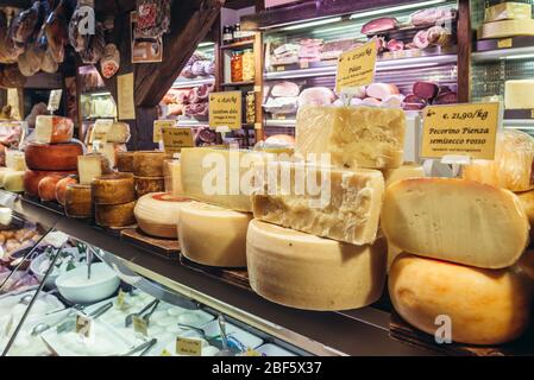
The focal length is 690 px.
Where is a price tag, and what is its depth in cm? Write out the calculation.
Pixel: (462, 131)
Opposite edges: (422, 137), (501, 124)
Apparent size = √((501 - 422)² + (137 - 124)²) = 80 px
True size ≈ 12.2 cm
Distance = focal length · true size / apparent size = 690 · 12.2 / 80 = 105.2 cm
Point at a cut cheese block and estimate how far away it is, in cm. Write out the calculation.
Pixel: (456, 221)
Opposite edges: (383, 208), (527, 235)
Apparent size = √((527 - 383)² + (235 - 208)²) = 147 px
True size ≈ 21.2 cm
Distance = focal length · true size / apparent size = 690 · 21.2 / 147 = 99.5 cm
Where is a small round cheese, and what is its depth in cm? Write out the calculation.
Pixel: (313, 268)
Opposite edges: (246, 255), (384, 282)
Apparent size = √((384 - 246)² + (282 - 255)²) = 141 px
True size ≈ 22.1 cm
Distance = focal length · true size / apparent size = 690 · 22.1 / 141 = 108.1 cm
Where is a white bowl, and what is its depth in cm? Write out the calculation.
Pixel: (88, 287)
Opposite edges: (57, 289), (119, 279)
Apparent size = √((119 - 57)² + (289 - 279)²) = 63 px
True size ≈ 17.4 cm
Distance = focal length · true size / apparent size = 690 · 17.4 / 63 = 190.6 cm
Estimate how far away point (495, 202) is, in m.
0.964
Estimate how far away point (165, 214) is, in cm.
147.5
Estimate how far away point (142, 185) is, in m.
1.671
